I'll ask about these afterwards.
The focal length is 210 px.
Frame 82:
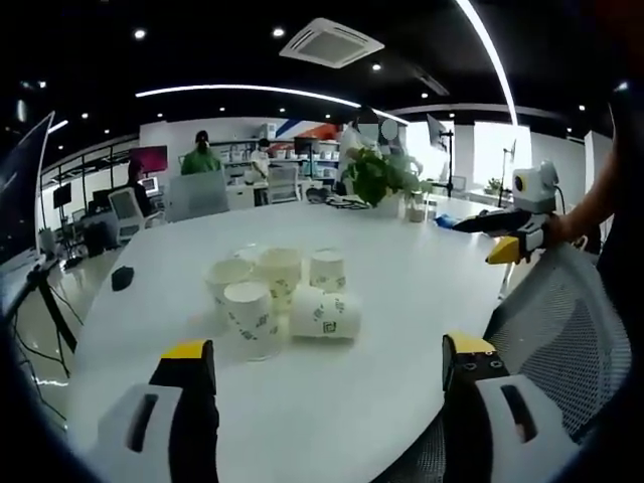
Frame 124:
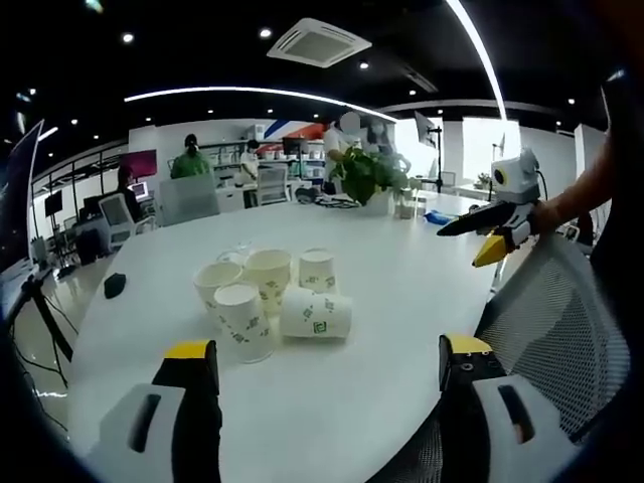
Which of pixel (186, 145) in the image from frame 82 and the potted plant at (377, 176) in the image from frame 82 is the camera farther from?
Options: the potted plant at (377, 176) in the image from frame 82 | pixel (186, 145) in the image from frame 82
pixel (186, 145) in the image from frame 82
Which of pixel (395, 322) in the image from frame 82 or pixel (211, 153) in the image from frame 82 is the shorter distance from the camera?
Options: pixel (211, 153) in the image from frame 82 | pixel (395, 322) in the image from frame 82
pixel (395, 322) in the image from frame 82
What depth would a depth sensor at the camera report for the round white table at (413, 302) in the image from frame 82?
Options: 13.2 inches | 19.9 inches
13.2 inches
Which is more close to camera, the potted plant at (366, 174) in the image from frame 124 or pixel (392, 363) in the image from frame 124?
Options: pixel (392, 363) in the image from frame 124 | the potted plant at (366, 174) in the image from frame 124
pixel (392, 363) in the image from frame 124
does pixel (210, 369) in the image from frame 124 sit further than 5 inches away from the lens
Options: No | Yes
No
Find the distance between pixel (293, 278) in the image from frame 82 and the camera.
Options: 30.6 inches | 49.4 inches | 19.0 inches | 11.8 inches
11.8 inches
